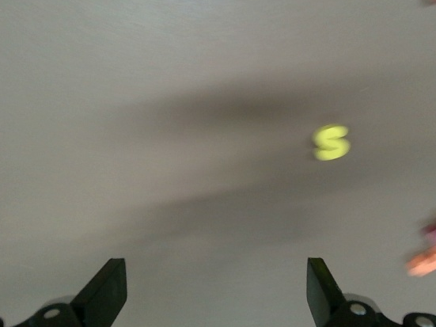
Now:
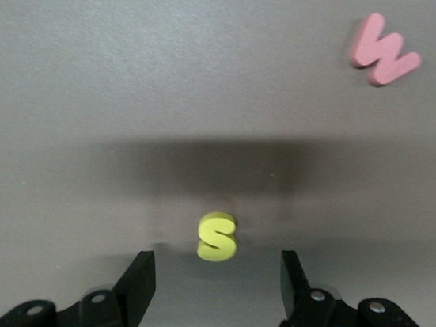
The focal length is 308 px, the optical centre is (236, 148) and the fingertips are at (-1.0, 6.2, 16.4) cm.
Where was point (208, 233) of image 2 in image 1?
[322, 141]
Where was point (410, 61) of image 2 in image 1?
out of view
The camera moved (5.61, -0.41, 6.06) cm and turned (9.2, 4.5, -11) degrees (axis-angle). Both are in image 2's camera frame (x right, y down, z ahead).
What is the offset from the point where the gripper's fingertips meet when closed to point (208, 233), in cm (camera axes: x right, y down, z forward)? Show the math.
Same point in image 1: (322, 141)
Lens distortion: small
With the camera's turn undone = (322, 141) rotated by (-9.2, -4.5, 11) degrees = (293, 204)
Disparity in x = 293 - 208 = 85 px
Pixels from centre = 293 - 236 = 57 px
Depth = (focal length * move right - pixels from centre * move ahead) / disparity = (308 * 5.61 - 57 * 6.06) / 85 = (1727.88 - 345.42) / 85 = 1382.46 / 85 = 16.3 cm
Right of the camera = (x - centre x) * depth / focal length = (208 - 236) * 16.3 / 308 = -1.5 cm
Down from the camera = (y - centre y) * depth / focal length = (233 - 148) * 16.3 / 308 = 4.5 cm
From the fingertips = (right, down, depth) - fingertips = (-1.5, 4.5, 16.3) - (-1.0, 6.2, 16.4) = (-0.5, -1.7, -0.1) cm
Would the fingertips close on that exact spot? maybe
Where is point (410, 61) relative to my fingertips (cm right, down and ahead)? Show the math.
Same point in image 1: out of view, so can't triangulate
Depth by eye ~ 15.2 cm
Right of the camera = (x - centre x) * depth / focal length = (410 - 236) * 15.2 / 308 = 8.6 cm
Down from the camera = (y - centre y) * depth / focal length = (61 - 148) * 15.2 / 308 = -4.3 cm
From the fingertips = (right, down, depth) - fingertips = (8.6, -4.3, 15.2) - (-1.0, 6.2, 16.4) = (9.6, -10.5, -1.2) cm
Would the fingertips close on that exact spot? no
